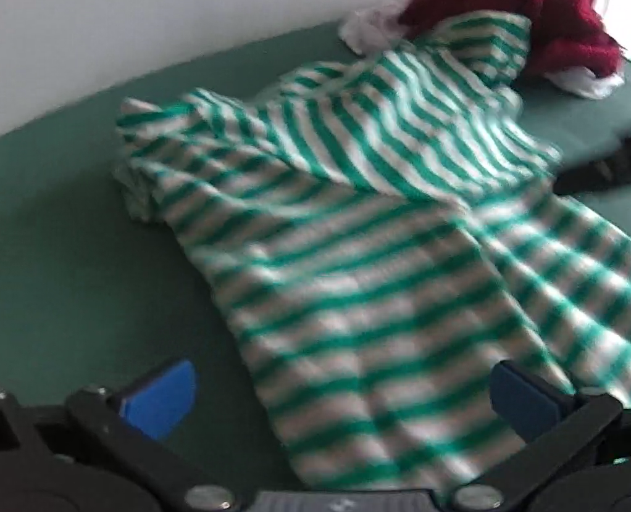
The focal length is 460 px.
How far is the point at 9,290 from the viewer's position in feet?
0.85

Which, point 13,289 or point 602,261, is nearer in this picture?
point 602,261

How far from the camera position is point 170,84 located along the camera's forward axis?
1.513 feet

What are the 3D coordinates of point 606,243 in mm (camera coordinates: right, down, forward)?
(160, -7, 217)

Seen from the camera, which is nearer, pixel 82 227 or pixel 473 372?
pixel 473 372

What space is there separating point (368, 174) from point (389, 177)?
0.040ft

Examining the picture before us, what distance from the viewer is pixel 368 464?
151mm

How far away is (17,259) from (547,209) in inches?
13.83

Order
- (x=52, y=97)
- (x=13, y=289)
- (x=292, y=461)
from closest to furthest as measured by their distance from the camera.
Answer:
(x=292, y=461)
(x=13, y=289)
(x=52, y=97)

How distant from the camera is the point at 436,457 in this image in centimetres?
15.2

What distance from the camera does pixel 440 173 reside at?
0.794 ft

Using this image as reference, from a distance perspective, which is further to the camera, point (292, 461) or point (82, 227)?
point (82, 227)

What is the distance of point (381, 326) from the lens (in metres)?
0.19

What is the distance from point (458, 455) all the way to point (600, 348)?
80mm

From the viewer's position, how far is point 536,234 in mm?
225

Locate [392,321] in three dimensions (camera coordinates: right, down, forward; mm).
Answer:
(33, 28, 193)

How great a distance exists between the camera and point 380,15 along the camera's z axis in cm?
45.1

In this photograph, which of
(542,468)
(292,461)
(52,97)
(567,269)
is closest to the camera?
(542,468)

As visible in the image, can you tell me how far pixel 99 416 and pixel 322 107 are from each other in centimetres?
26.7

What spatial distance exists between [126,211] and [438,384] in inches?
9.34

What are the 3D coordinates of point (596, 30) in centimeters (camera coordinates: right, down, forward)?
(25.9, -21.2, 33.3)

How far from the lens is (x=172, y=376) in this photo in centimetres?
11.8

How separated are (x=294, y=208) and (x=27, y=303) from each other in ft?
0.59
